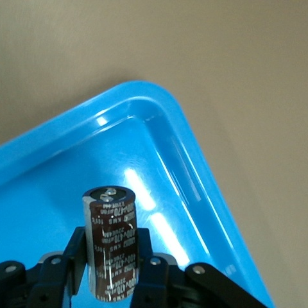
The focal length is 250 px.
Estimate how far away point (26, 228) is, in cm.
20.3
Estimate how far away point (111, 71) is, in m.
0.207
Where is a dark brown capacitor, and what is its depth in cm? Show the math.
Position in the image: (110, 239)
Endpoints: (86, 245), (136, 242)
Apparent size = sqrt((136 - 86)^2 + (245 - 242)^2) = 50 px
Real size: about 2.8 cm
Distance = focal length * real size / apparent size = 250 * 2.8 / 50 = 14.0 cm
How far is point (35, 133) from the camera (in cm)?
17.0
